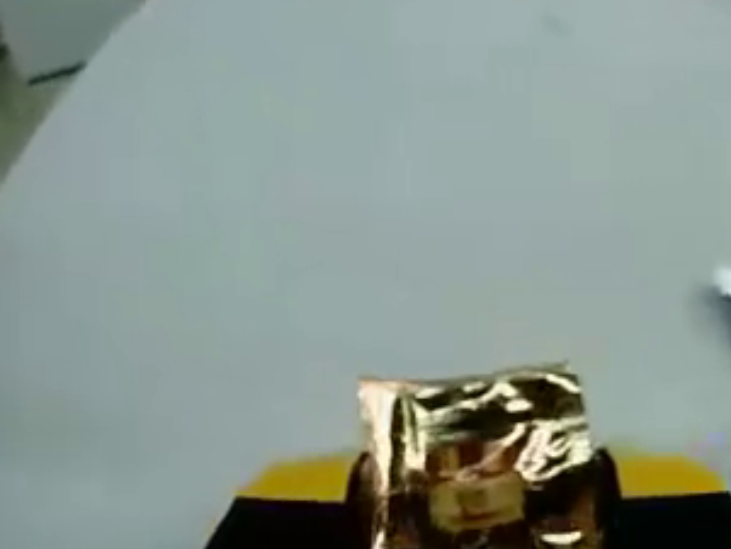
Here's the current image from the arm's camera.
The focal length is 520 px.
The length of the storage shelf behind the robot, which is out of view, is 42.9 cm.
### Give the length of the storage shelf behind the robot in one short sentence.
The storage shelf behind the robot is 42.9 cm long.

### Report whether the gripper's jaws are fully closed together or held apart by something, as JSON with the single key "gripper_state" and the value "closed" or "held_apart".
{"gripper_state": "held_apart"}

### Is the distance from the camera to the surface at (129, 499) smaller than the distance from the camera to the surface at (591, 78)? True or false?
true

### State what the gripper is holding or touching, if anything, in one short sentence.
The gripper is holding a shiny gold foil packet.

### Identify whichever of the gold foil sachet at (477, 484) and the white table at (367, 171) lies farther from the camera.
white table

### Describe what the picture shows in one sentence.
A black and yellow gripper holds a shiny gold foil packet above a plain pale grey-white surface, with a small part of another object visible at the right edge.

